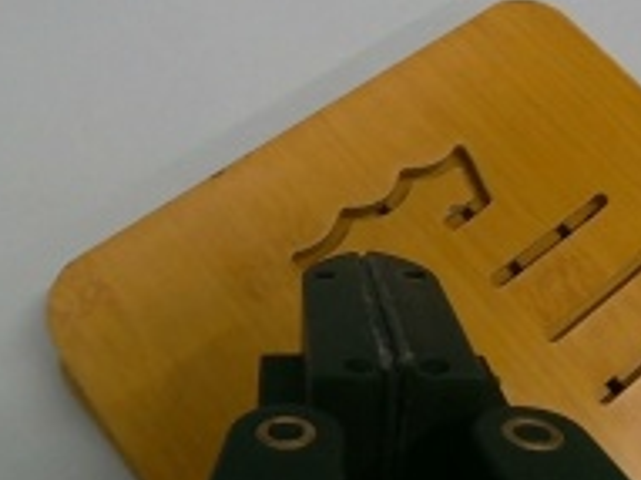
<question>The point at (394, 310) is how far from the point at (216, 233)? Give it in centimeters. Number only.</question>
<answer>6.8</answer>
<question>The point at (491, 340) is how far from the point at (18, 300)? Give it in centimeters. Number only.</question>
<answer>9.9</answer>
<question>The point at (186, 320) is how far from the point at (216, 380)? Give it in centimeters. Number only.</question>
<answer>1.4</answer>
<question>Estimate depth: the point at (216, 233). Give it in centimeters. Number only.</question>
<answer>15.1</answer>
<question>What's the z-distance of the point at (394, 310) from the camera? Give it in centimeters. Number only.</question>
<answer>9.2</answer>
<question>What's the depth of the point at (216, 380) in this frame? Give it in centimeters. Number only.</question>
<answer>13.9</answer>
